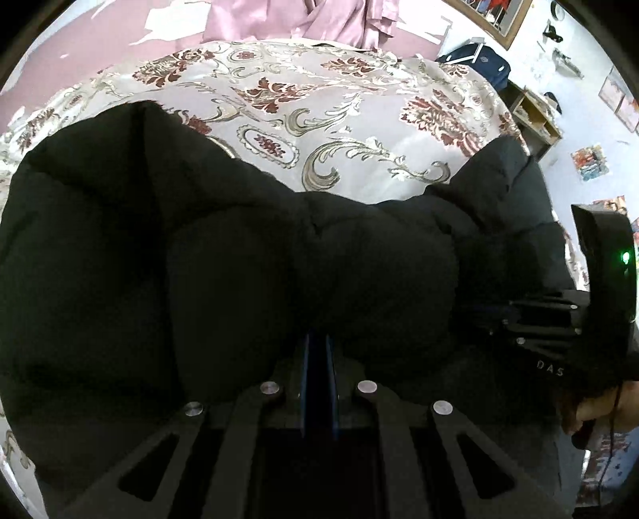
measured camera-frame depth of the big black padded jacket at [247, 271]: 116 mm
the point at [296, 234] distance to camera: 122 mm
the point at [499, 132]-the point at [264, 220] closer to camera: the point at [264, 220]
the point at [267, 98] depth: 343 mm
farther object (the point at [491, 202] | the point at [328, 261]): the point at [491, 202]
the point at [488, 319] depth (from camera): 144 mm
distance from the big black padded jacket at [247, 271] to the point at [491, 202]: 190 mm
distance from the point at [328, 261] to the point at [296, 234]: 21 mm
